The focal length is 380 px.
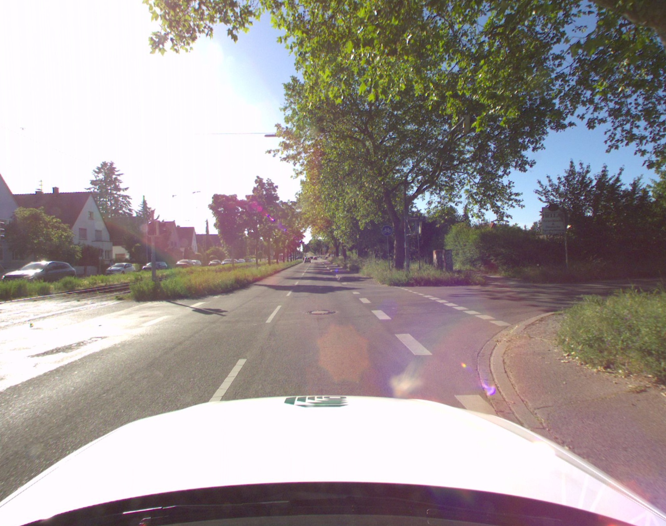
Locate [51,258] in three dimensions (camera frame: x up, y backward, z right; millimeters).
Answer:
(414, -34478, -26955)

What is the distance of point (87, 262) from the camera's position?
40.5 metres

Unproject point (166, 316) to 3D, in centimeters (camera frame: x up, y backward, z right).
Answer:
(-136, -963, -435)

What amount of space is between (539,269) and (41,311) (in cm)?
1888

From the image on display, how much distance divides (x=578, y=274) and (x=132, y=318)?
16905mm

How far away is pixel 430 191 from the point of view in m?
20.9

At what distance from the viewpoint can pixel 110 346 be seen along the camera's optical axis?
629 cm

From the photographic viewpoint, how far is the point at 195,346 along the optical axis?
20.5ft

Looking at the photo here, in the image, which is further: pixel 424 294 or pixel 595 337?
pixel 424 294

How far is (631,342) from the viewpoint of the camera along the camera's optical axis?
166 inches

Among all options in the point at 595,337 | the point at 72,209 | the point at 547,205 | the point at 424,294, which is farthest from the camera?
the point at 72,209

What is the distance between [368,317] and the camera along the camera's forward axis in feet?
29.6

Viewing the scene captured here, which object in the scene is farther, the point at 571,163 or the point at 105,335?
the point at 571,163

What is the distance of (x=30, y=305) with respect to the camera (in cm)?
1232

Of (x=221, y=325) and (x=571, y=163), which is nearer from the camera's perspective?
(x=221, y=325)

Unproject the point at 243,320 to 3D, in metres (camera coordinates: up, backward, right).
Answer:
(-1.31, -8.71, -2.10)

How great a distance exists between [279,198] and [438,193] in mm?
24684

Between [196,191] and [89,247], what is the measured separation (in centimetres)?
2769

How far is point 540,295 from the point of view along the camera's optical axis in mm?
11778

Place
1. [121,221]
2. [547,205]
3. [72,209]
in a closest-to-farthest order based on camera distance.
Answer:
[547,205]
[72,209]
[121,221]

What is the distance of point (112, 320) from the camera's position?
9.08m

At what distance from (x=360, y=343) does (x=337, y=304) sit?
16.6 ft

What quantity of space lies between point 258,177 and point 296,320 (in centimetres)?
3732
